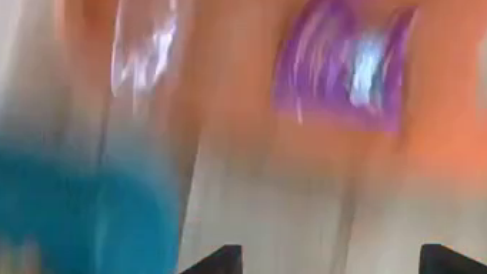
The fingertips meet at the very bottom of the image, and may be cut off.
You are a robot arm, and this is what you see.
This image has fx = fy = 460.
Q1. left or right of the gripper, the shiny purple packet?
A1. right

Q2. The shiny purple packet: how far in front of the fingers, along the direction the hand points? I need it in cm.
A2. 15.7 cm

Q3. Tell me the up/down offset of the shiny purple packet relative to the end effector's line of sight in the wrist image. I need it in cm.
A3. up 2.6 cm

